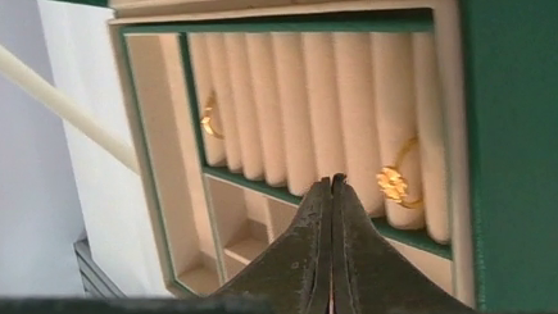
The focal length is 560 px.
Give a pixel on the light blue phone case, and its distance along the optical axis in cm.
no light blue phone case in view
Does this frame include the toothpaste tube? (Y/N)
N
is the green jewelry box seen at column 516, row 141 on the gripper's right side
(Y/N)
Y
